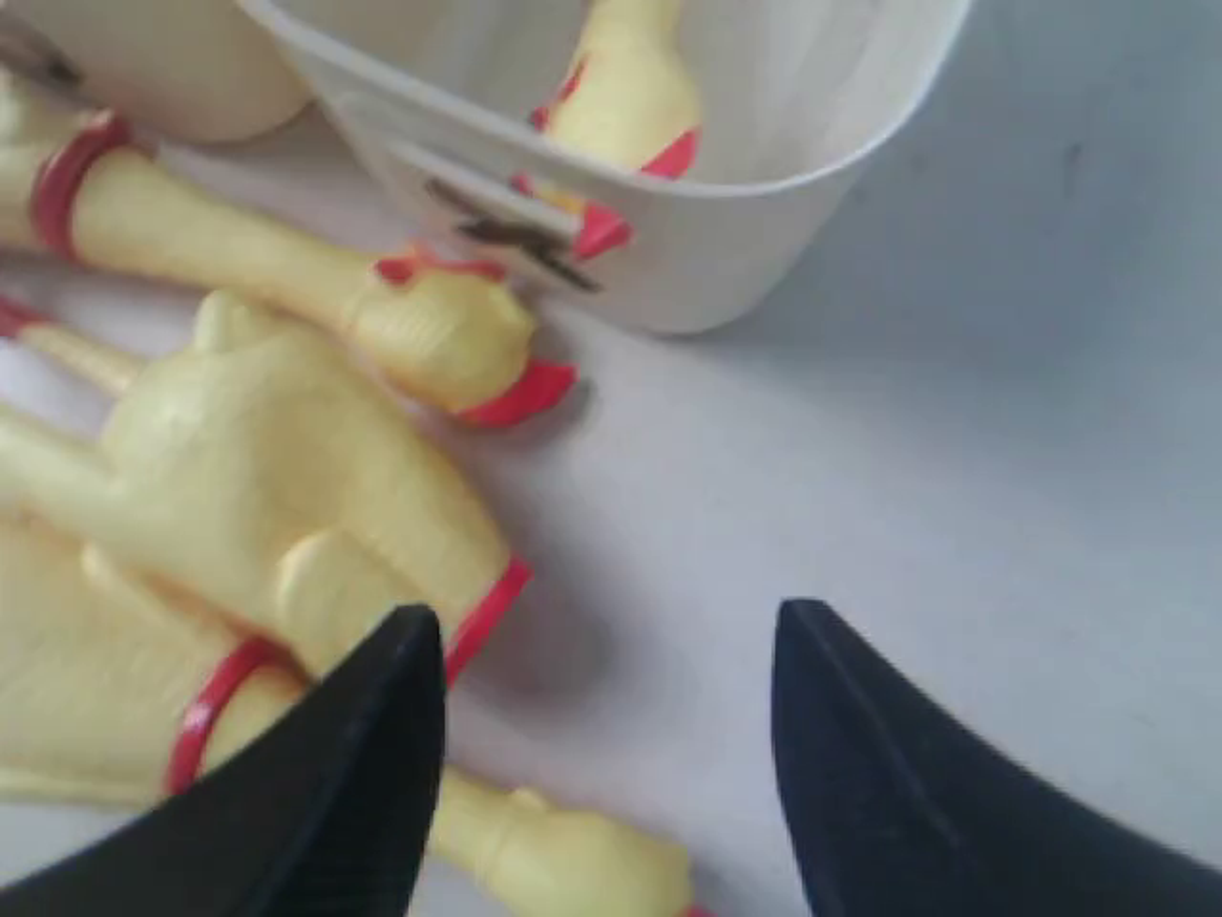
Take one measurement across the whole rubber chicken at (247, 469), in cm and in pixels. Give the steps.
True size ~ 7.7 cm
Edge pixels: (183, 587), (322, 334)
Size in pixels = sqrt((322 - 183)**2 + (587 - 334)**2) = 289 px
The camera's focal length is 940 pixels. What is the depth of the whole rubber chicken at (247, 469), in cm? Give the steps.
Depth = focal length * true size / size in pixels = 940 * 7.7 / 289 = 25.0 cm
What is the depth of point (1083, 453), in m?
0.329
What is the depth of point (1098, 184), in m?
0.351
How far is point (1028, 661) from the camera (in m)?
0.314
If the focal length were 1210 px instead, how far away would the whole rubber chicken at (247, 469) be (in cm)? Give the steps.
Depth = focal length * true size / size in pixels = 1210 * 7.7 / 289 = 32.2 cm
